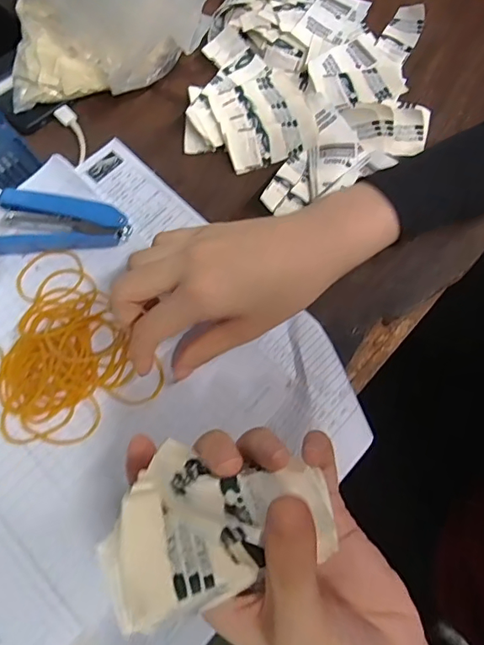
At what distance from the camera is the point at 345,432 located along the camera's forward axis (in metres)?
0.308

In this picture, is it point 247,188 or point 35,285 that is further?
point 247,188

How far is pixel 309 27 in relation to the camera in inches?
15.90

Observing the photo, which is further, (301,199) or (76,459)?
(301,199)

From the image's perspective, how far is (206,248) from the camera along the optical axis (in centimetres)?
28.4

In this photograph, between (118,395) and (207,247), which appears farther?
(118,395)

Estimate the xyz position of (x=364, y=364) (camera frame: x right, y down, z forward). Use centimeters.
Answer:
(9.1, 2.7, 36.3)

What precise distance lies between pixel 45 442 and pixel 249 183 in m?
0.232

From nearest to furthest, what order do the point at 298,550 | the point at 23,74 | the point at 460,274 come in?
the point at 298,550, the point at 460,274, the point at 23,74

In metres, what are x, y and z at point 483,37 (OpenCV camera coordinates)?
(0.235, -0.276, 0.414)

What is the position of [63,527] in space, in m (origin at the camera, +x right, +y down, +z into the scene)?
(-0.099, 0.111, 0.321)

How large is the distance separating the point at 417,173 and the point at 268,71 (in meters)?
0.187

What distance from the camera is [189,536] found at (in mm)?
202

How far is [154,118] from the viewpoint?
1.402 ft

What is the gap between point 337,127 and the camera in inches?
15.37

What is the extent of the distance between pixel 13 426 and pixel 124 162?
199 millimetres

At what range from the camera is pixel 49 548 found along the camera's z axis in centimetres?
31.9

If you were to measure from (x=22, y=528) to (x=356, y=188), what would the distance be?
0.917 ft

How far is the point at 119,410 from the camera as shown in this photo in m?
0.336

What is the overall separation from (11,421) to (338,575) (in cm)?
21.1

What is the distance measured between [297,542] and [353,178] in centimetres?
27.3

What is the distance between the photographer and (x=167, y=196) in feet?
1.241

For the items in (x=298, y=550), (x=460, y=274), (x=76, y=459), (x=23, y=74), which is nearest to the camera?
(x=298, y=550)
